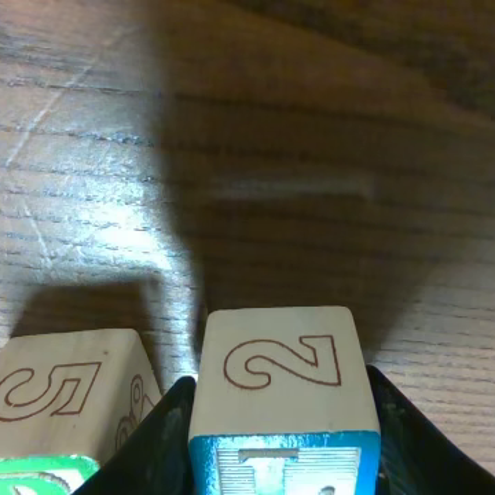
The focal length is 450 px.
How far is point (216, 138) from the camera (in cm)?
7.5
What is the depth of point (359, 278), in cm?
9.0
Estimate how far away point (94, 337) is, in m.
0.095
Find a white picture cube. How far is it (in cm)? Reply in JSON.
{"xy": [285, 432], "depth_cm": 6.8}
